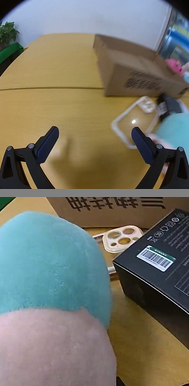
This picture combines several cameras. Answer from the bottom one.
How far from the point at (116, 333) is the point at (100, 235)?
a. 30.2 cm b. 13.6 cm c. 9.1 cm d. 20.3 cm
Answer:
b
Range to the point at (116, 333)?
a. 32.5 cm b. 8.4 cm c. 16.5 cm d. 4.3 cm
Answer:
c
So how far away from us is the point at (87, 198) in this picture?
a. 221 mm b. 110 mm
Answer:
a
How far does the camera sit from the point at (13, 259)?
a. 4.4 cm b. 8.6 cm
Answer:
b
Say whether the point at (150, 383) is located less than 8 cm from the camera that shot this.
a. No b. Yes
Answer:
a
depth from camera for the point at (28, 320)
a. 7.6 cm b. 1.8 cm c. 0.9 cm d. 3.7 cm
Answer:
a
